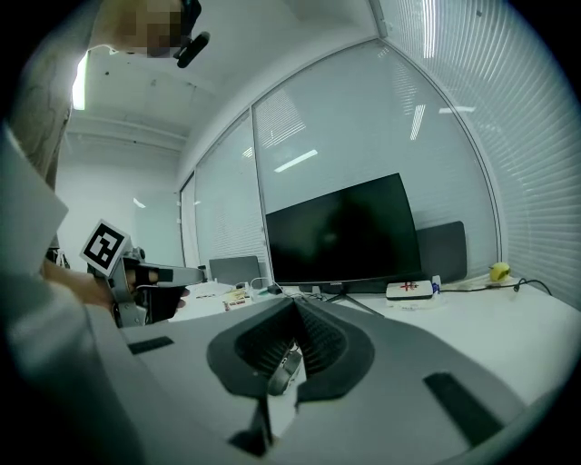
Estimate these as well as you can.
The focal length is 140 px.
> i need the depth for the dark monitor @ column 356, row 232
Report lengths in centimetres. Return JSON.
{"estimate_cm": 47.1}
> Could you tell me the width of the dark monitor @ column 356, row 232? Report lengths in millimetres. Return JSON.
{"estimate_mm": 346}
